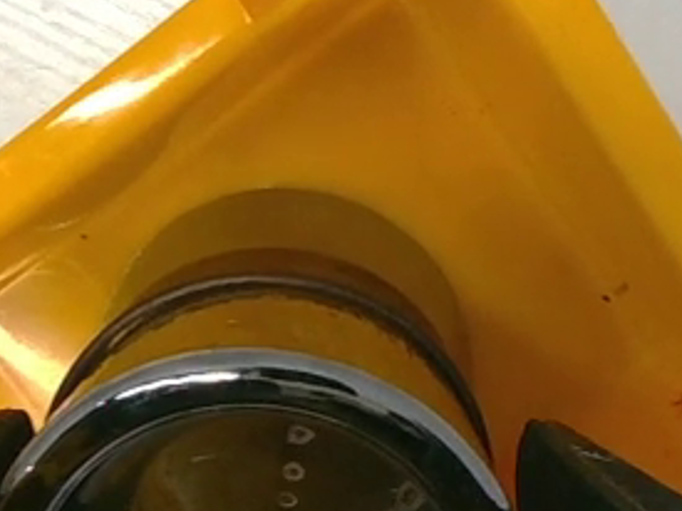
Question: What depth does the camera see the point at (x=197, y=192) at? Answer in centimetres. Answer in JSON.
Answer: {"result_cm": 20.8}

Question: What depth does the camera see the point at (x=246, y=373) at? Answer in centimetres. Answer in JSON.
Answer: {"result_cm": 10.2}

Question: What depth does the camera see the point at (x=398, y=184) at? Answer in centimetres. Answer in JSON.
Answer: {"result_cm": 21.0}

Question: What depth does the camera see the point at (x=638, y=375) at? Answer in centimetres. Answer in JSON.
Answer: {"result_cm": 21.5}

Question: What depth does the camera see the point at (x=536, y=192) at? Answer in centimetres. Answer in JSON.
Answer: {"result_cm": 21.1}

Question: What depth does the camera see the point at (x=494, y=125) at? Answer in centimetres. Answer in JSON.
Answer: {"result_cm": 20.9}

